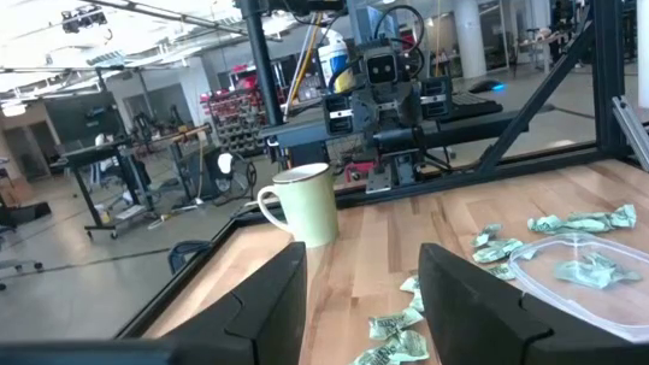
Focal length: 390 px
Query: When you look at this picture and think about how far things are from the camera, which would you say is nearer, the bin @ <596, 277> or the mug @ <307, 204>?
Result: bin
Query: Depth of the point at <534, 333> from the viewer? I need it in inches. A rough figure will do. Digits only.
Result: 2
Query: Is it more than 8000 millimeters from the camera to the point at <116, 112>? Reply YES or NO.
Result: NO
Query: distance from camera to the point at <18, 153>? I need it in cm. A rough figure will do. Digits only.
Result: 395
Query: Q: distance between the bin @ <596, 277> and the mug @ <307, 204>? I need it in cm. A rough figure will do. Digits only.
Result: 30
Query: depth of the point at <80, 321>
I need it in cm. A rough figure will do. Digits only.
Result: 207
